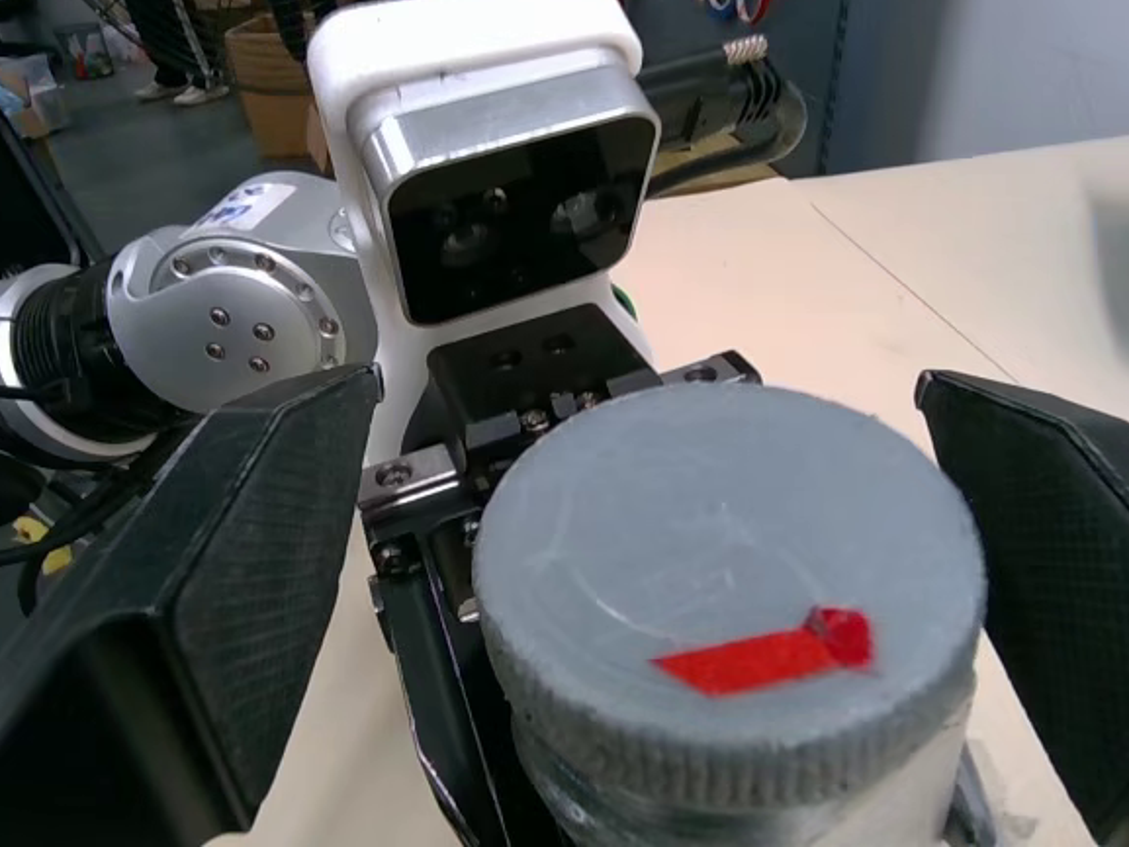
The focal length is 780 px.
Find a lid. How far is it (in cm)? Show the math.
Location: (730, 540)
Edges: (480, 612), (985, 612)
Size in the image = 985 - 480 = 505 px
Real size ~ 4.2 cm
Depth = focal length * real size / size in the image = 780 * 4.2 / 505 = 6.5 cm
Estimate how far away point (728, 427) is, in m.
0.08
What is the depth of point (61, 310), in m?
0.22
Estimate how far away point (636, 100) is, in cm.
10.7
